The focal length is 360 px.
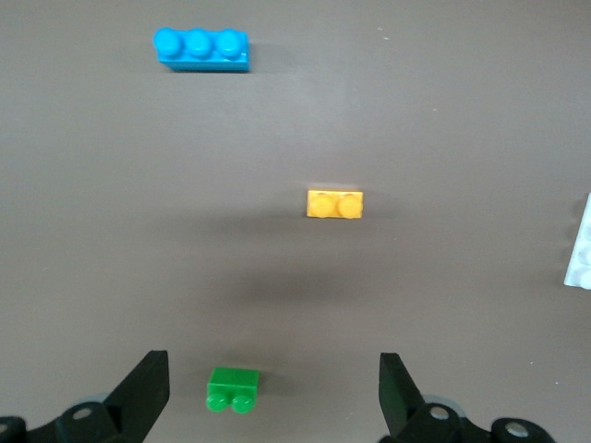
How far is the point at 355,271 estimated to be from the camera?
18.59 inches

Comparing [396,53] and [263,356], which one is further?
[263,356]

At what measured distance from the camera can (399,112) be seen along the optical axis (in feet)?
1.417

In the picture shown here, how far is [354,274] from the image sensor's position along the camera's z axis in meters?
0.473

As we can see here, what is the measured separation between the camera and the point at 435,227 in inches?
18.22

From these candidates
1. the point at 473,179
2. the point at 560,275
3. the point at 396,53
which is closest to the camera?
the point at 396,53

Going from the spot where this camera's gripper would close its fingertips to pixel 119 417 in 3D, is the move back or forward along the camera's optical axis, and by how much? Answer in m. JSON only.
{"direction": "back", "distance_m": 0.051}

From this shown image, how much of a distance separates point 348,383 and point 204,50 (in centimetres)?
46.2

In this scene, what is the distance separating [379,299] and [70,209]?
0.413 m

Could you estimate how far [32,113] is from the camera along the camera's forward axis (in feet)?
1.379

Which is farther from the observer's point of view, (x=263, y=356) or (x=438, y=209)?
(x=263, y=356)

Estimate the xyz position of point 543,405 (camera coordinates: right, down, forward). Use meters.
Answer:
(0.362, 0.266, 0.525)

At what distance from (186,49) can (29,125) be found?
219mm

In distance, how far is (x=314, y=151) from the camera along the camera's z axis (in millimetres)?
439

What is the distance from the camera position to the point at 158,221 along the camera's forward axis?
0.451 m

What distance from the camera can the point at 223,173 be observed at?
44.1 centimetres

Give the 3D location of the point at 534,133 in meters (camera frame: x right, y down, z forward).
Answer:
(0.294, -0.115, 0.441)

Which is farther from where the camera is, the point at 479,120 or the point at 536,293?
the point at 536,293

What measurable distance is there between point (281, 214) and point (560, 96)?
1.220ft

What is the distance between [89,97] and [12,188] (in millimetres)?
151

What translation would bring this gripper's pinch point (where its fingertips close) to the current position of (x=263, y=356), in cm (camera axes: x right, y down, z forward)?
(-3.8, 11.9, 33.0)

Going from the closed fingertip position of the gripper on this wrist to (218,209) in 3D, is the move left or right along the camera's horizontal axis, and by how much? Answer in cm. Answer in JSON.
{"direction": "left", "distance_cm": 9.0}

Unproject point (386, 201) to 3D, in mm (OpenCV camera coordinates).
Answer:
(112, -30, 454)

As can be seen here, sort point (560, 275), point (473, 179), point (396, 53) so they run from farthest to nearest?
point (560, 275)
point (473, 179)
point (396, 53)

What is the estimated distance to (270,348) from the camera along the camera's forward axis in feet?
1.613

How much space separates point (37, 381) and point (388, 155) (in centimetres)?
56.5

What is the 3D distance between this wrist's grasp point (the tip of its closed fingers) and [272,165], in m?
0.309
